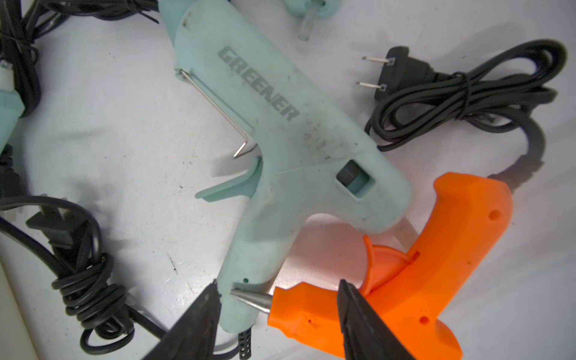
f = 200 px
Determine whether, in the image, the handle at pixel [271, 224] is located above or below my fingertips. above
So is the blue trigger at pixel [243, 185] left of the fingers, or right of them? left
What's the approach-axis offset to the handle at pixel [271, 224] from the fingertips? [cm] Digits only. 2.4
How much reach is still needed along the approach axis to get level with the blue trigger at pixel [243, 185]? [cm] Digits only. 4.1
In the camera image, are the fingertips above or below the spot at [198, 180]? below
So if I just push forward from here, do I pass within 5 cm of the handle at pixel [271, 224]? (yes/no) yes
